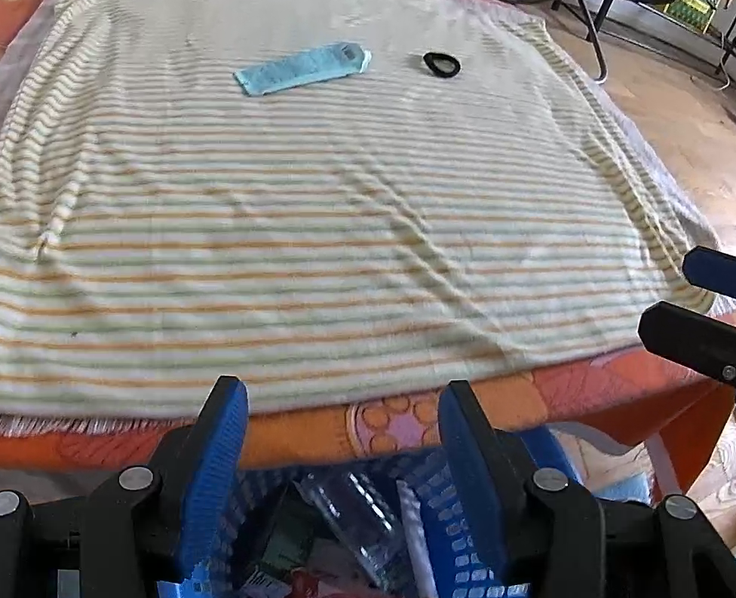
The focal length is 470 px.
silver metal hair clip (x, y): Not in the image.
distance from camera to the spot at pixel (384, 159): 28.5 cm.
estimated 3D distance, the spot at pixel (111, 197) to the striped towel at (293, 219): 10.3 cm.
